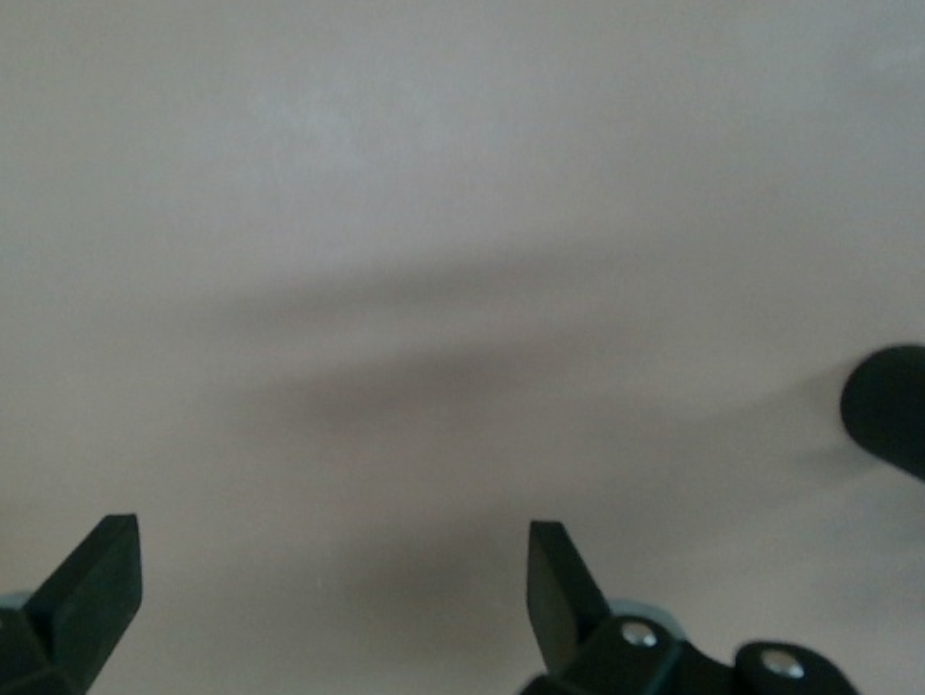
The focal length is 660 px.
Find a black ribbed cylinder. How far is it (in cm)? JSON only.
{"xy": [884, 386], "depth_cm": 48.9}
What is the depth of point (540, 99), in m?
0.484
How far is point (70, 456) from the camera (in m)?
0.514
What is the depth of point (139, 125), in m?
0.480
